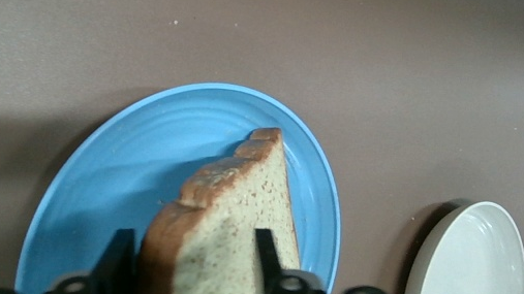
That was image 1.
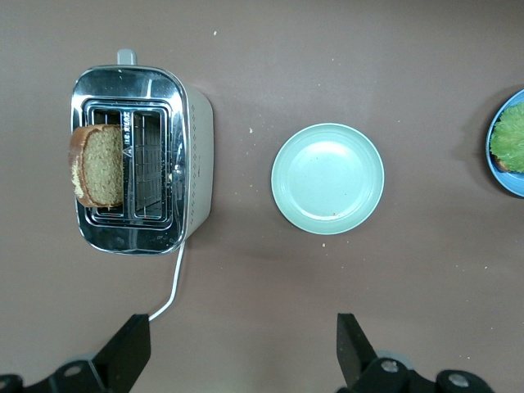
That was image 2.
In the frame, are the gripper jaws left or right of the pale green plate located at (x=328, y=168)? left
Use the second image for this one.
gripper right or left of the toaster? right
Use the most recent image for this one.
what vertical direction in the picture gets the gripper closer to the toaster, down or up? up
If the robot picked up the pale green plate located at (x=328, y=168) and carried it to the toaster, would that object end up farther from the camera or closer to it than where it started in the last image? closer
